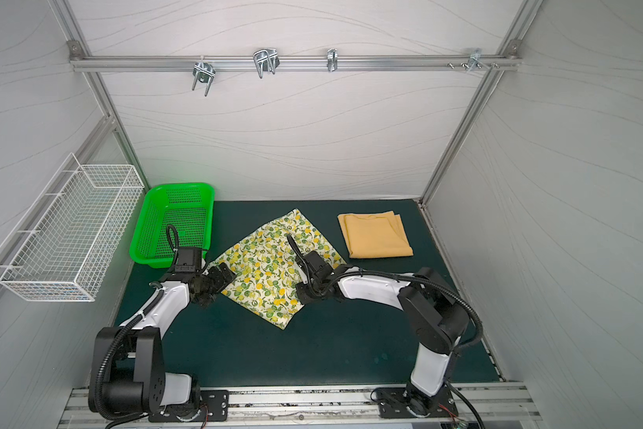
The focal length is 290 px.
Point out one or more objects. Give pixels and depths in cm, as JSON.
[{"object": "white wire basket", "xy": [59, 249], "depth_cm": 69.0}]
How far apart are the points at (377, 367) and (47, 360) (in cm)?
85.6
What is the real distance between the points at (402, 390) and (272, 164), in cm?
85.2
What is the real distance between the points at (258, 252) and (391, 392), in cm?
58.9
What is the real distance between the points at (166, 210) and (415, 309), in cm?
102.1
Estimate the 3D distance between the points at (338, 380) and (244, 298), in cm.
36.4
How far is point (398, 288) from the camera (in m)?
0.54
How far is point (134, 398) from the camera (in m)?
0.41
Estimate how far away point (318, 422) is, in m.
0.73
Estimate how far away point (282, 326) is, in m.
0.88
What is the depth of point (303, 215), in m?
1.18
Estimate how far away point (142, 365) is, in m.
0.43
